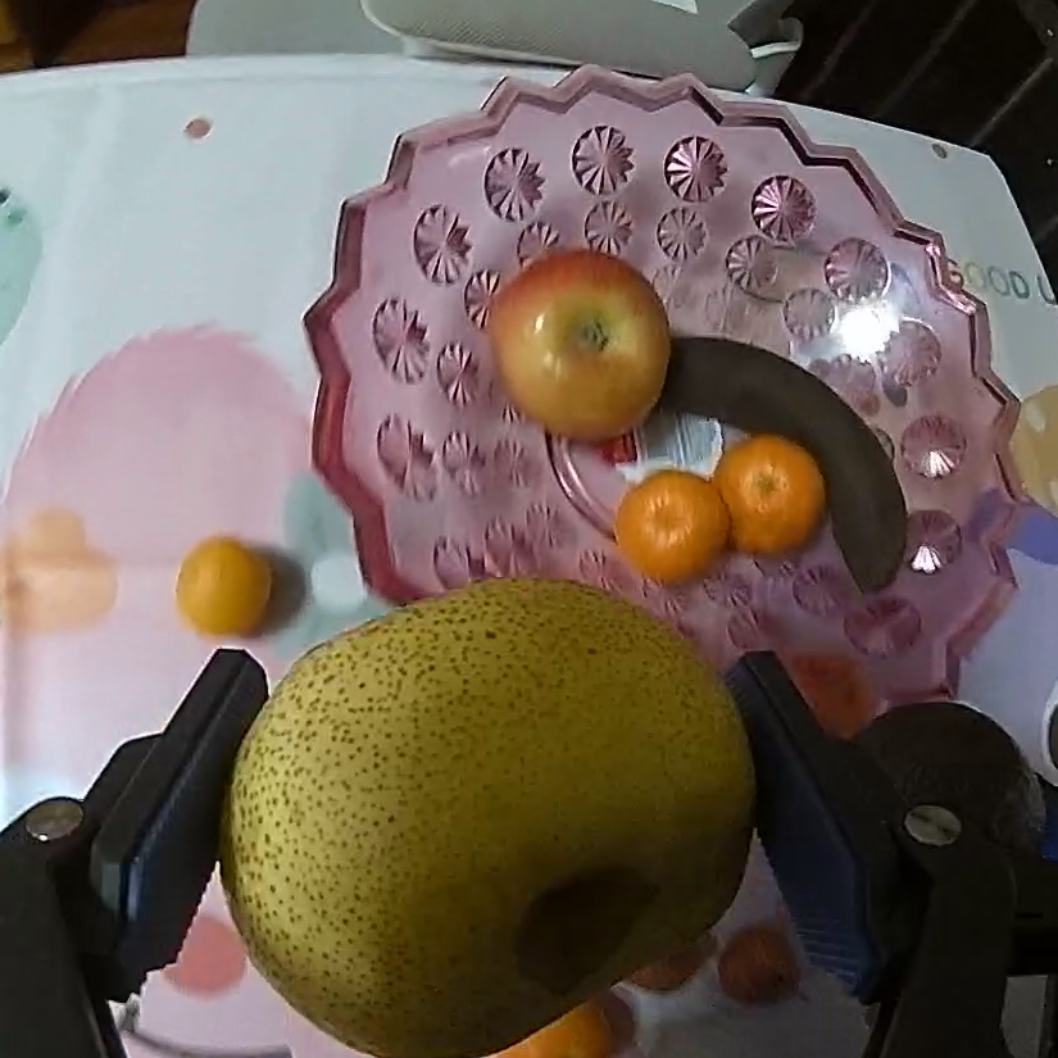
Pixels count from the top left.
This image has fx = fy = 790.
> With only the camera's flash lighting them and equally reflective surfaces, which should I tell someone will look brighter, the yellow pear or the red apple?
(1) the red apple (2) the yellow pear
2
> Imagine arms parked at each side of the frame. Which arm, right or left, would need to stretch less to reach the pink scalloped fruit bowl at <770, 237>?
(1) right (2) left
1
> If the camera may only move in a straight line, which of the red apple or the yellow pear is the longer trip to bump?
(1) the red apple (2) the yellow pear
1
> With pixel x increasing to the right, is the image centre's x minus the pink scalloped fruit bowl at <770, 237>'s x-coordinate negative or positive?
(1) negative (2) positive
1
